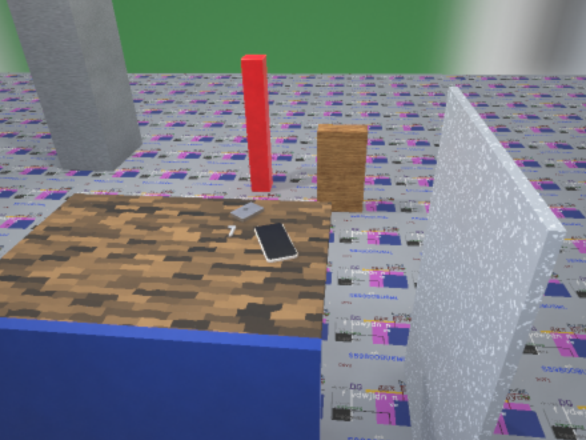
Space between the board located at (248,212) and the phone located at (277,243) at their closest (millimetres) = 48mm
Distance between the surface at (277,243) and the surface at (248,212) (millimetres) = 165mm
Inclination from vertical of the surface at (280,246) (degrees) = 90 deg
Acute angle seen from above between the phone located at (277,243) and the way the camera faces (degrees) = 15 deg
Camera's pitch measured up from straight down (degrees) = 59 deg
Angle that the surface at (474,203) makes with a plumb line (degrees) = 0 deg
